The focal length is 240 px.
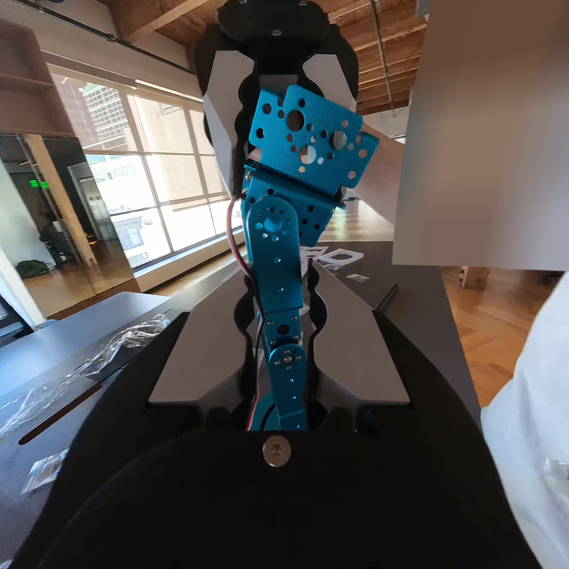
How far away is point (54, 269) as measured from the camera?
232.3 cm

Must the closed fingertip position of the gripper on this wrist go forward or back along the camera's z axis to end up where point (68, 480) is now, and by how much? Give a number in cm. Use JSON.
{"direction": "back", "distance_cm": 10.3}

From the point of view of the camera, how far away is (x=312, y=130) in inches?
4.27

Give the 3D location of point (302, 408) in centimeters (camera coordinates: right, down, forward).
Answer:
(1.2, 8.5, 16.4)

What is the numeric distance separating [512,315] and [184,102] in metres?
5.44

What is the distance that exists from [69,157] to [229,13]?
3.23 metres

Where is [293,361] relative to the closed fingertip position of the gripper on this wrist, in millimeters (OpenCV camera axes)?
(6, 61, -8)

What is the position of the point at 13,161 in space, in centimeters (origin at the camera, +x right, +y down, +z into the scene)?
(-230.5, -104.8, 203.3)

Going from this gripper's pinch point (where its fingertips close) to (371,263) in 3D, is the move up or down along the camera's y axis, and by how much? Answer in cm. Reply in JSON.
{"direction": "up", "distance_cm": 5.8}

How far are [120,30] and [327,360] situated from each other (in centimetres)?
471.1

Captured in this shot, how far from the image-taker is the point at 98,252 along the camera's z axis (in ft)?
8.65

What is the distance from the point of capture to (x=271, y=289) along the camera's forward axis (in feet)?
0.41

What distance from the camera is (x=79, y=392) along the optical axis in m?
0.43

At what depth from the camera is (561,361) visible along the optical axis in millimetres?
210

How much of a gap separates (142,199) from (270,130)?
4.42m

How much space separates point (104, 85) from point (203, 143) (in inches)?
74.41

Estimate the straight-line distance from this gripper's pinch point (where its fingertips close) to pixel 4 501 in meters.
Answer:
0.44

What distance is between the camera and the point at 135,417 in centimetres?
6.0

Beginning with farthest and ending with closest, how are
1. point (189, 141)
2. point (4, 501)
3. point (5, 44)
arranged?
point (189, 141)
point (5, 44)
point (4, 501)

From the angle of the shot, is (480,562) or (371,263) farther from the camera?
(371,263)

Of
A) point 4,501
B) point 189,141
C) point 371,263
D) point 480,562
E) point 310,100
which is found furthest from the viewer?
point 189,141

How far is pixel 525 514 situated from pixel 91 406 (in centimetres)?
55.5

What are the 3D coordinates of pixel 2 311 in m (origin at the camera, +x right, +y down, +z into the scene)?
(-1.986, 0.187, 1.682)

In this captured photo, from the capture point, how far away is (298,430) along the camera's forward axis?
170 millimetres

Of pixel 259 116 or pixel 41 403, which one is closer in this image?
pixel 259 116

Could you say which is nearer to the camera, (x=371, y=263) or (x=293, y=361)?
(x=293, y=361)

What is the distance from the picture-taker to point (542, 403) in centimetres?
21.3
